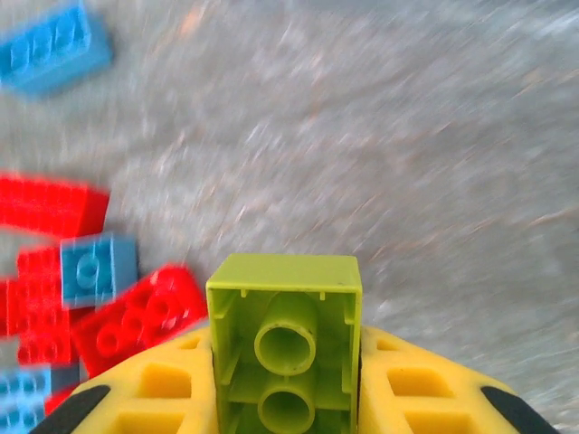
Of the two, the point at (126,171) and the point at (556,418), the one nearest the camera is the point at (556,418).
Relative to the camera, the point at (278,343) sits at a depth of seventy-eight millimetres.
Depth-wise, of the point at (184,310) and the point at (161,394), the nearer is the point at (161,394).
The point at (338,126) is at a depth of one hundred eighty-nine millimetres.
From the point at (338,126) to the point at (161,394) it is one hundred fifty-six millimetres.
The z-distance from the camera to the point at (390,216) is one hundred seventy-eight millimetres.
